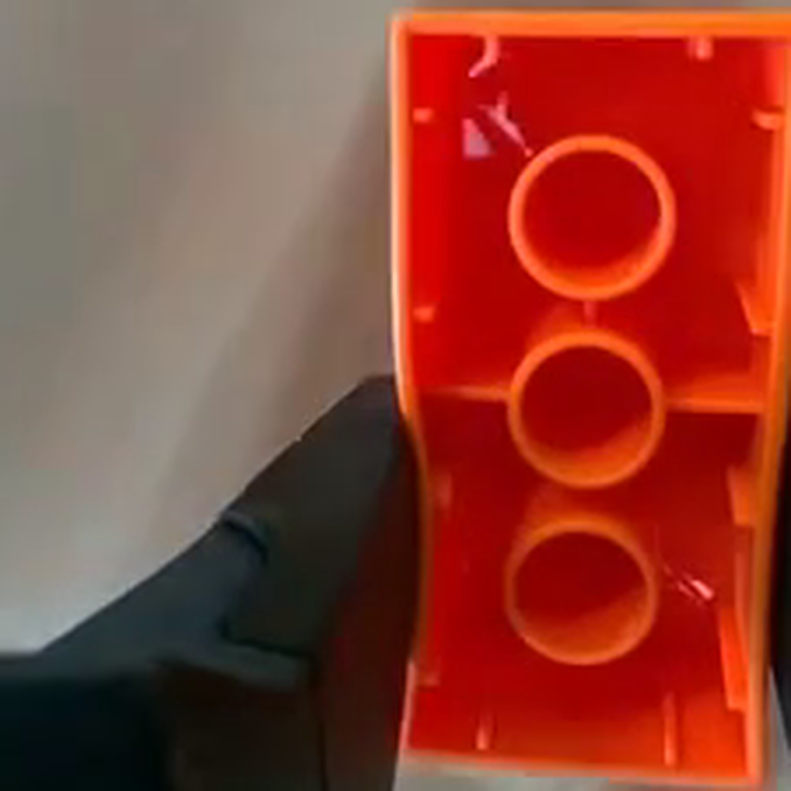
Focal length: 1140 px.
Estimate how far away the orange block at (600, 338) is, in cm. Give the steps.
Physical size ~ 6.2 cm
Edge pixels: (600, 15), (600, 775)
Apparent size = 775 - 15 = 760 px
Distance = focal length * physical size / apparent size = 1140 * 6.2 / 760 = 9.3 cm
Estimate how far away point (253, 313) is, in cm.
13.5
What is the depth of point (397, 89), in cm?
9.0
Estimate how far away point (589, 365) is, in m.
0.09
